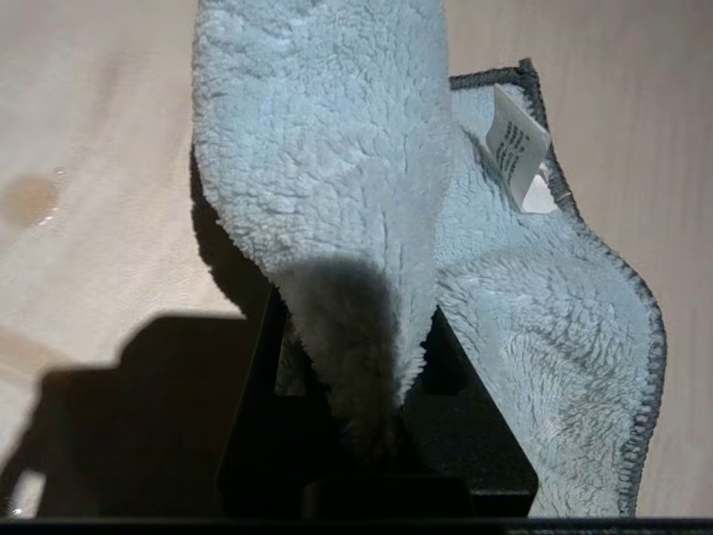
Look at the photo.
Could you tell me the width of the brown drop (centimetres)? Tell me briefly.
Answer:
Probably around 1.5 cm.
